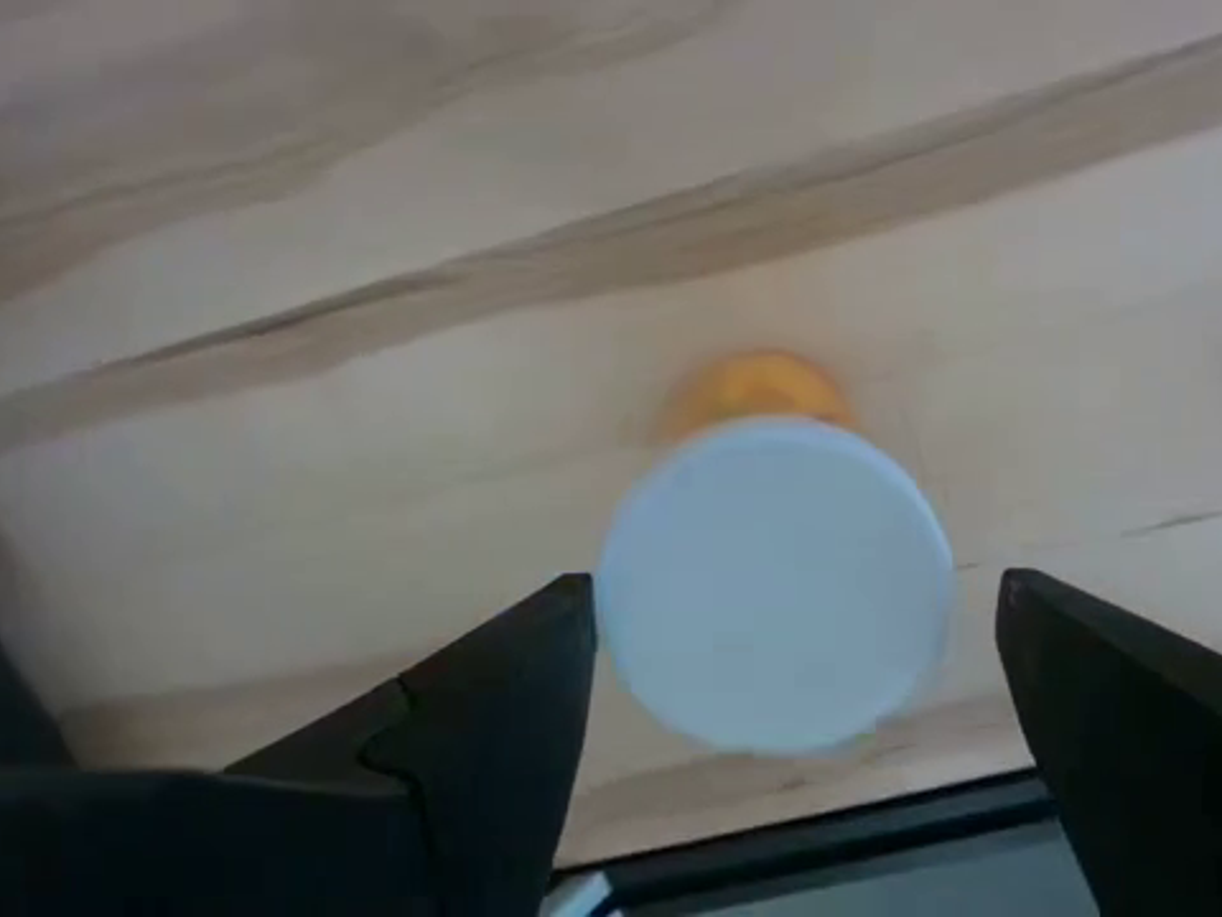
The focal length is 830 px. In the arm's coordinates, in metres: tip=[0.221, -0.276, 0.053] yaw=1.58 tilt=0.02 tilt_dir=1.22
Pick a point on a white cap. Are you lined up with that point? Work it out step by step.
White cap: pixel (772, 582)
Where the gripper would land: (796, 610)
Offset right in the picture: about -0.004 m
Offset up in the picture: about 0.009 m
Picture right, in the arm's axes = (cos(yaw), sin(yaw)) = (cos(1.58), sin(1.58)) = (-0.009, 1.000)
Picture up, in the arm's axes = (-sin(yaw), cos(yaw)) = (-1.000, -0.009)
Move = offset right * picture right + offset up * picture up = -0.004 * (-0.009, 1.000) + 0.009 * (-1.000, -0.009) = (-0.009, -0.004) m
New position = tip + move = (0.221, -0.276) + (-0.009, -0.004) = (0.212, -0.280) m
Length of the move = sqrt((-0.009)^2 + (-0.004)^2) = 0.010 m
Lined up (within 0.02 m)? 0.010 < 0.02, so yes
